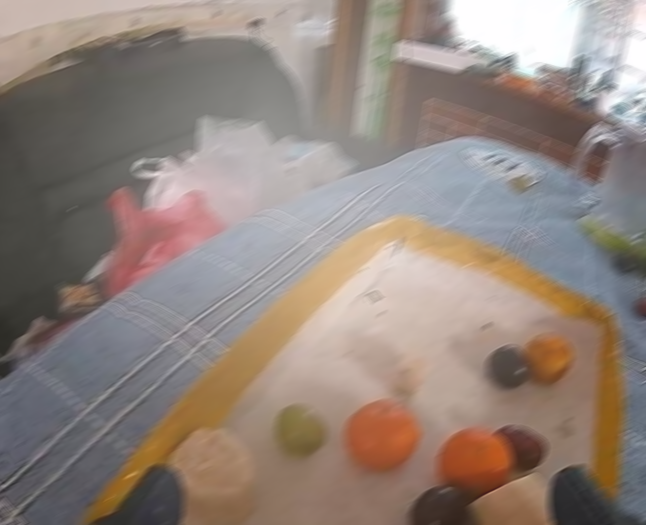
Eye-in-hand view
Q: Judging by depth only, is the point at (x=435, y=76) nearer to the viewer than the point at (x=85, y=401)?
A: No.
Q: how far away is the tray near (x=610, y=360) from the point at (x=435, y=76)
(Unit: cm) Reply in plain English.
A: The real-world distance between the point at (x=435, y=76) and the tray near (x=610, y=360) is approximately 117.4 centimetres.
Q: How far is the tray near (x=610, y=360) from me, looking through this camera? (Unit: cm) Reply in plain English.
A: Relative to the camera, the tray near (x=610, y=360) sits at a depth of 23.2 centimetres.
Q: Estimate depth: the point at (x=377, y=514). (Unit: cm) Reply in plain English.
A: The point at (x=377, y=514) appears at a camera distance of 17.3 centimetres.
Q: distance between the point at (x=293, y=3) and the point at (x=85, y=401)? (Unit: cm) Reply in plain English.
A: The direct distance between the point at (x=293, y=3) and the point at (x=85, y=401) works out to 164.1 centimetres.
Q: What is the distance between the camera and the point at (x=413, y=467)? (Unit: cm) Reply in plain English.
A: Judging by eye, the point at (x=413, y=467) is 19.6 centimetres from the camera.
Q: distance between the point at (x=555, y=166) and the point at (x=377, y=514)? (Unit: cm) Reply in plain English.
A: The vector from the point at (x=555, y=166) to the point at (x=377, y=514) has a length of 65.9 centimetres.
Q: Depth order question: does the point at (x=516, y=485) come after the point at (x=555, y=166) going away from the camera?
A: No.
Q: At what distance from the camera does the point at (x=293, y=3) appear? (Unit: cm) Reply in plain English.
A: In this image, the depth of the point at (x=293, y=3) is roughly 144.9 centimetres.
